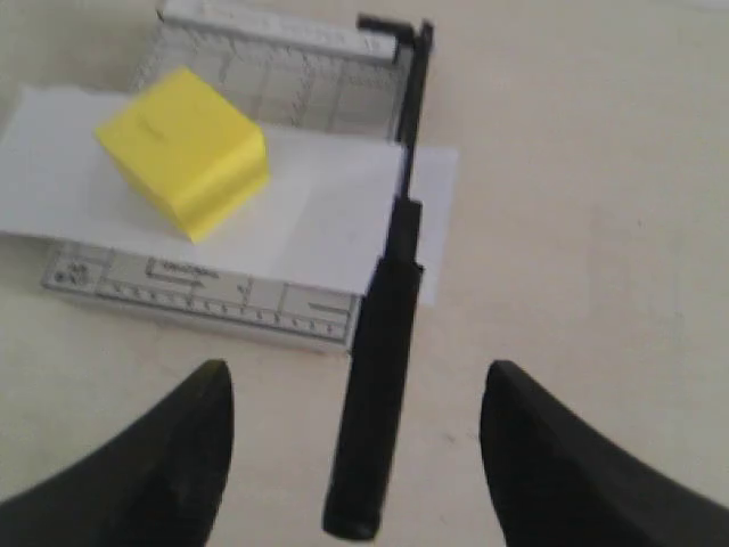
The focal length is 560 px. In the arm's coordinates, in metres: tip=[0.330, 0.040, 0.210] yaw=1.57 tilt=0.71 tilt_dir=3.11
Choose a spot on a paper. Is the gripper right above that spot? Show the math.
Paper: pixel (314, 228)
Where the gripper would land: (348, 424)
Offset right in the image ≈ -0.018 m
Offset up in the image ≈ 0.119 m
Image right, in the arm's axes = (cos(yaw), sin(yaw)) = (cos(1.57), sin(1.57)) = (0.001, 1.000)
Image up, in the arm's axes = (-sin(yaw), cos(yaw)) = (-1.000, 0.001)
Move = offset right × image right + offset up × image up = -0.018 × (0.001, 1.000) + 0.119 × (-1.000, 0.001) = (-0.119, -0.018) m
New position = tip + move = (0.330, 0.040) + (-0.119, -0.018) = (0.211, 0.022) m
Length of the move = √((-0.119)² + (-0.018)²) = 0.120 m
Lined up (within 0.02 m)? 0.120 ≥ 0.02, so no
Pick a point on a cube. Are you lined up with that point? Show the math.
Cube: pixel (180, 143)
Where the gripper would land: (348, 424)
Offset right in the image ≈ -0.085 m
Offset up in the image ≈ 0.140 m
Image right, in the arm's axes = (cos(yaw), sin(yaw)) = (cos(1.57), sin(1.57)) = (0.001, 1.000)
Image up, in the arm's axes = (-sin(yaw), cos(yaw)) = (-1.000, 0.001)
Move = offset right × image right + offset up × image up = -0.085 × (0.001, 1.000) + 0.140 × (-1.000, 0.001) = (-0.140, -0.085) m
New position = tip + move = (0.330, 0.040) + (-0.140, -0.085) = (0.190, -0.045) m
Length of the move = √((-0.140)² + (-0.085)²) = 0.164 m
Lined up (within 0.02 m)? 0.164 ≥ 0.02, so no
